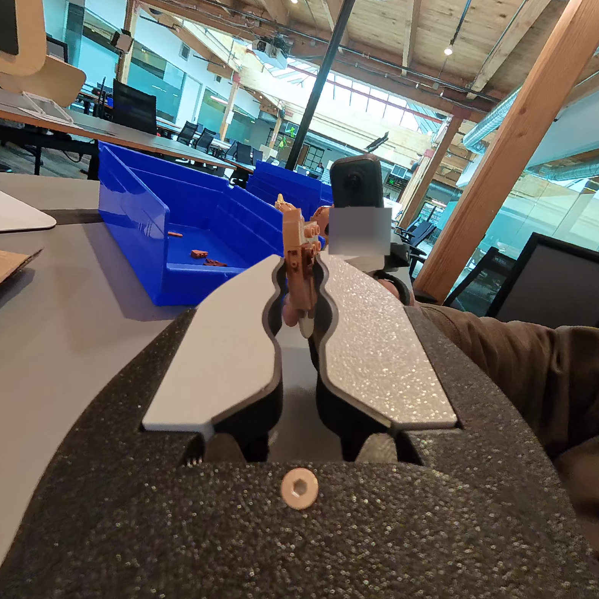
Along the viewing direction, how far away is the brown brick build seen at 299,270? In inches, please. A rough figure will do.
About 5 inches
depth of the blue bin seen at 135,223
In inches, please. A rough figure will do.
About 13 inches
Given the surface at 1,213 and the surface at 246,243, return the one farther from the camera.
The surface at 246,243
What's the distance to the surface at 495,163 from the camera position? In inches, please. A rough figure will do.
About 59 inches
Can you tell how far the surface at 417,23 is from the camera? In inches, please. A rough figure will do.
About 157 inches
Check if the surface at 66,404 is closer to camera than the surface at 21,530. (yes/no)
No
